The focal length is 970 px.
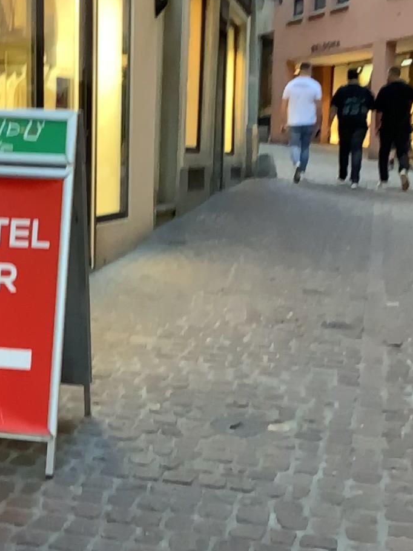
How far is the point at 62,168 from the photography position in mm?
3149

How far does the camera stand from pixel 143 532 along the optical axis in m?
2.69

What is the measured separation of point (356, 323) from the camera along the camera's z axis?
5035mm

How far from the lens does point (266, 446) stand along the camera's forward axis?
133 inches

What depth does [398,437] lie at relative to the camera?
11.5ft

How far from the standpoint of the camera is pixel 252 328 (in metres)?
4.88

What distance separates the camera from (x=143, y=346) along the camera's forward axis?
450cm

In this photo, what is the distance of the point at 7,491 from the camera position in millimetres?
2919
